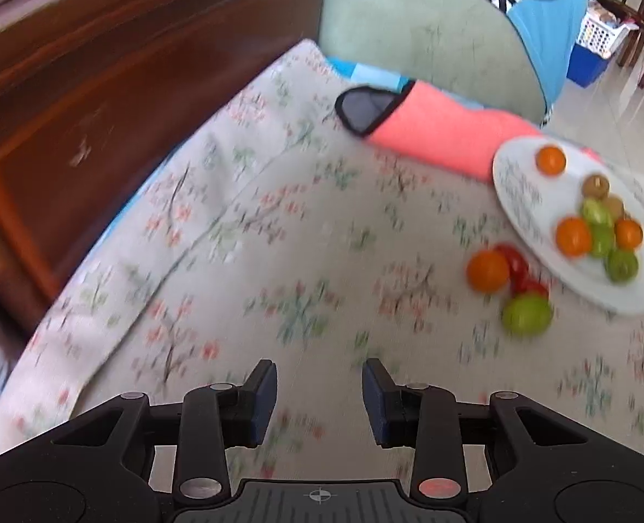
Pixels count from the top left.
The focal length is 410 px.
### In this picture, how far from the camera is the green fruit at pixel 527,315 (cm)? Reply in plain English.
In this image, the depth of the green fruit at pixel 527,315 is roughly 23.0 centimeters.

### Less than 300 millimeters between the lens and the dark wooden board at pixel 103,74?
yep

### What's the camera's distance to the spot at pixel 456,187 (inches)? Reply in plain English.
The distance between the lens and the spot at pixel 456,187 is 13.1 inches.

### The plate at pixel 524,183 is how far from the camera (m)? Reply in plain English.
The z-distance from the camera to the plate at pixel 524,183 is 0.330 meters.

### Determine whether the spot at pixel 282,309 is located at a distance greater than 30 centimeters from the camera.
nope

